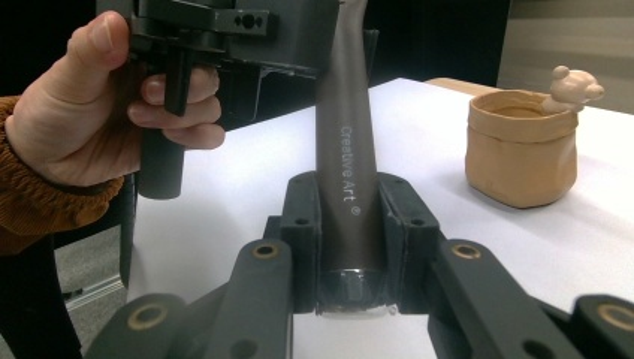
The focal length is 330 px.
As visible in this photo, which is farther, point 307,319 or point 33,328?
point 33,328

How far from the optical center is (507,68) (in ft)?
5.06

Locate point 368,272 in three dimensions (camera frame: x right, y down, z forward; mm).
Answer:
(12, 22, 75)

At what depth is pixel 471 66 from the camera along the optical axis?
1280mm

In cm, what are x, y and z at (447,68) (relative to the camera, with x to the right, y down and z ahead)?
(50.7, -43.1, 124.0)

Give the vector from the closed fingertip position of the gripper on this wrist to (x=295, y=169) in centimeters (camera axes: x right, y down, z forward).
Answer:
(-3.4, -2.1, 28.5)

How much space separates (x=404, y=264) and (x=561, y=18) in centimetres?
166.3

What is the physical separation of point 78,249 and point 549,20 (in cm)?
231.3

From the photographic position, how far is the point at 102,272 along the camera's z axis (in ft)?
4.45

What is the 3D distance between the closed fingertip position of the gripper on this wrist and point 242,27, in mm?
78

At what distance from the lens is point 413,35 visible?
1.11m

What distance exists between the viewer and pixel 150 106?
0.637ft

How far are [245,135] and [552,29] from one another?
1438 mm

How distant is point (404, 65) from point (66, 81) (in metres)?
1.13

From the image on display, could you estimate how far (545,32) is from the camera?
52.81 inches

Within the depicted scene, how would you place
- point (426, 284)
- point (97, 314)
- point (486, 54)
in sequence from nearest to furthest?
point (426, 284)
point (97, 314)
point (486, 54)

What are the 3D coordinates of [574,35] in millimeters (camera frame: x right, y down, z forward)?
(1006, -563, 1250)

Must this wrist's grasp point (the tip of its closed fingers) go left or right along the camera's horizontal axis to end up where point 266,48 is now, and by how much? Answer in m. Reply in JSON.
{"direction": "left", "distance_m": 0.028}

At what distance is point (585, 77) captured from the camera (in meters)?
0.23

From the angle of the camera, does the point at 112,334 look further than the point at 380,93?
No

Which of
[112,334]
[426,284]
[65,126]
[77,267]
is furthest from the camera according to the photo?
[77,267]

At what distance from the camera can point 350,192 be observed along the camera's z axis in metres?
0.08

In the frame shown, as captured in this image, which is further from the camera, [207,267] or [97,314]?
[97,314]

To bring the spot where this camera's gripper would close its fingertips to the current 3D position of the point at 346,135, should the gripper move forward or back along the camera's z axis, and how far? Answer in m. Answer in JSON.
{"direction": "back", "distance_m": 0.023}

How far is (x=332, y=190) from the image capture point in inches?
3.27

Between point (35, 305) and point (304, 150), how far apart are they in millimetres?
376

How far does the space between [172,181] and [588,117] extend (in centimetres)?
49.7
